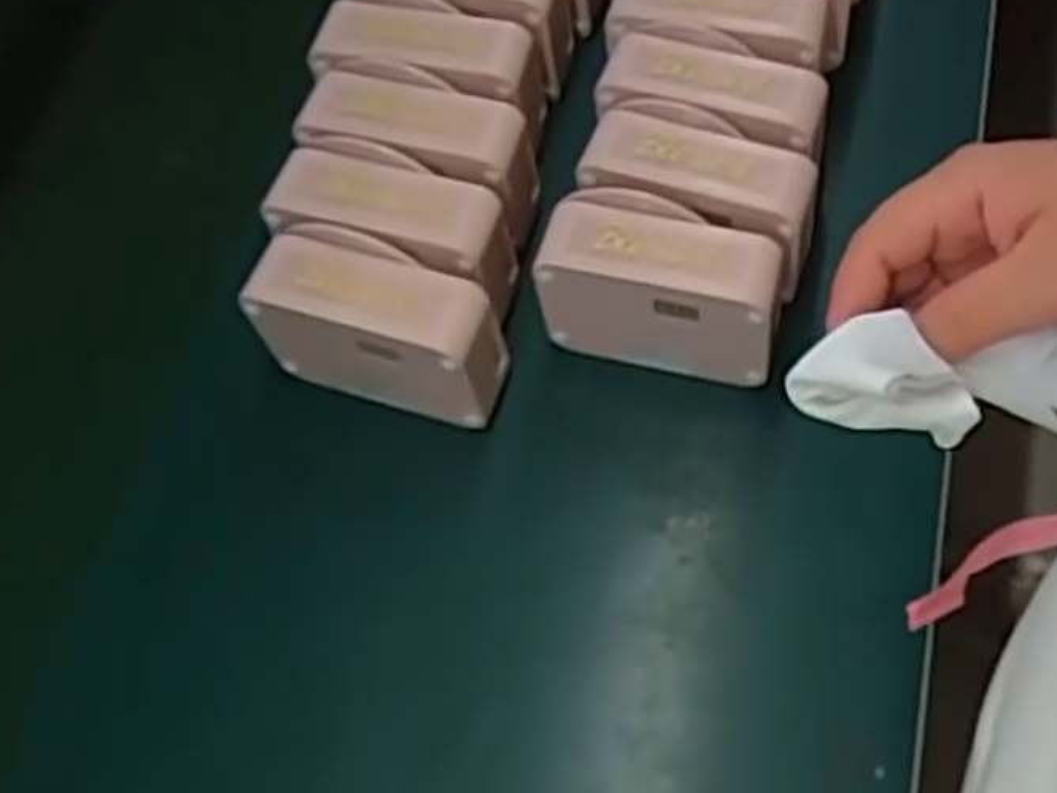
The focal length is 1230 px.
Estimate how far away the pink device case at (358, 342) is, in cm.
67.0
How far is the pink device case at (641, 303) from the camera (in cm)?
67.6
